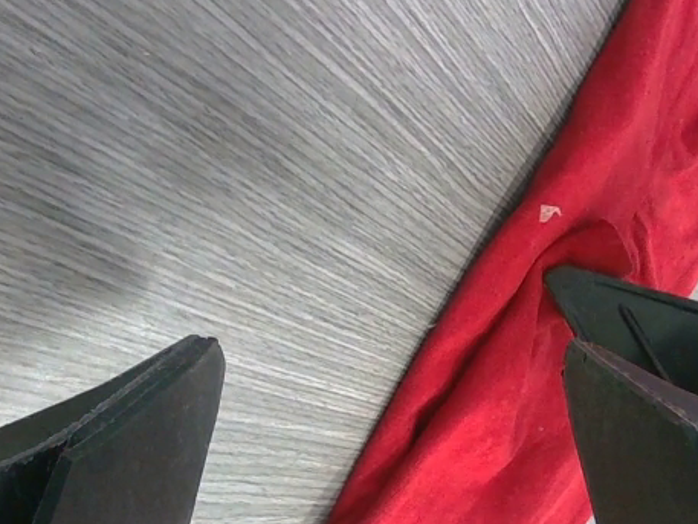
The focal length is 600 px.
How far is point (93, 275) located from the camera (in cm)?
15.8

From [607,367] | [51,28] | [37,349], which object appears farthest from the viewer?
[37,349]

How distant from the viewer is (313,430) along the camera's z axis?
226mm

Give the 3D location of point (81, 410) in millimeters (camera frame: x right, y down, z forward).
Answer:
(-42, 23, 97)

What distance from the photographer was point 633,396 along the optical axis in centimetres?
10.0

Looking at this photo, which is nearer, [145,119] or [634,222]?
[145,119]

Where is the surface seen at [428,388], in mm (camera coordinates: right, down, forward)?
(33, 52, 245)

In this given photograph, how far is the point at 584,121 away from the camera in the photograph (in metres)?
0.246

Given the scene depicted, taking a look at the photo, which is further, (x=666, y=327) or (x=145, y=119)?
(x=666, y=327)

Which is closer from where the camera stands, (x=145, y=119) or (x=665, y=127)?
(x=145, y=119)

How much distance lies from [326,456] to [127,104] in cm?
14.9

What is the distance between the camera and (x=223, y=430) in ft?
0.655

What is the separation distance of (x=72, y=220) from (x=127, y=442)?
0.071 metres

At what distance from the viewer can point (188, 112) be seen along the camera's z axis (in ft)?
0.519

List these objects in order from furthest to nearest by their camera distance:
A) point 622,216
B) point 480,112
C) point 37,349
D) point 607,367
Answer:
point 622,216
point 480,112
point 37,349
point 607,367

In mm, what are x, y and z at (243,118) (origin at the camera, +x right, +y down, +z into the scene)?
(-28, -39, 168)

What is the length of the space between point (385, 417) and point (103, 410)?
0.162 m

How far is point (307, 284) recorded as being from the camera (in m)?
0.201

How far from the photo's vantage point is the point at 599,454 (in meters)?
0.117

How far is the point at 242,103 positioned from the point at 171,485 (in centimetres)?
9.9

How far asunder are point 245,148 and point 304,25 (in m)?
0.038

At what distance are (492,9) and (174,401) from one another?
17.0 cm

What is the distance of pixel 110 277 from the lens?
0.160 meters
